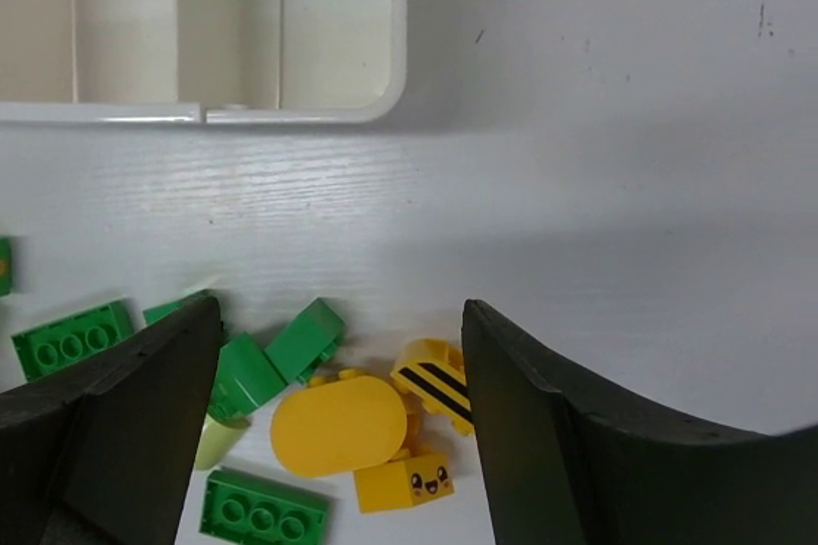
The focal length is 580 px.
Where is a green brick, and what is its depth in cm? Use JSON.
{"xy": [278, 520], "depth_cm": 29.4}
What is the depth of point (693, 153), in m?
0.249
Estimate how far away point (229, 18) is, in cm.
25.9
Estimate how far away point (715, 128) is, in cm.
24.6
